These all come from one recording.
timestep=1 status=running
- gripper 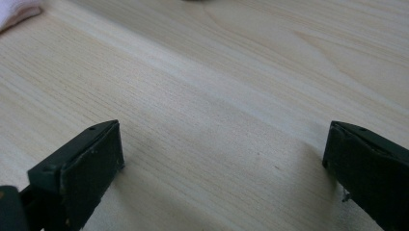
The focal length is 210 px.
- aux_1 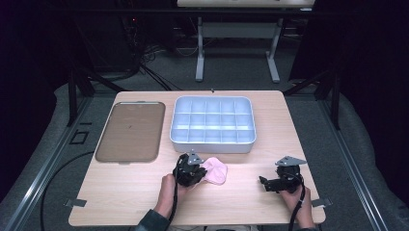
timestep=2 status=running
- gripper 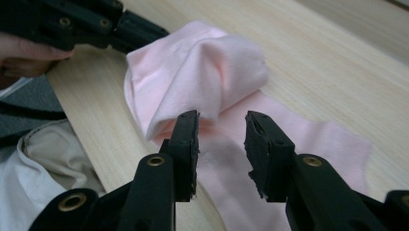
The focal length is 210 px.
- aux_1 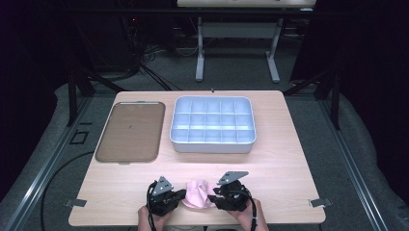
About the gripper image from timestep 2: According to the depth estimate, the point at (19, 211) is 7 inches from the camera.
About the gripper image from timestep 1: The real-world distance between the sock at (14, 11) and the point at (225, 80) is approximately 6 inches.
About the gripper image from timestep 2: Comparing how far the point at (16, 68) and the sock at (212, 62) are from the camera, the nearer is the sock at (212, 62).
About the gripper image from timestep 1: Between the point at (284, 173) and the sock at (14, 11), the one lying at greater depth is the sock at (14, 11).
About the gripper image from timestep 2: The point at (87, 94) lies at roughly 7 inches from the camera.
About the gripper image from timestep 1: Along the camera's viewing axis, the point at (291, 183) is 4 inches out.
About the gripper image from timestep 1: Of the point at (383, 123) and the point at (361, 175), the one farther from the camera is the point at (383, 123).
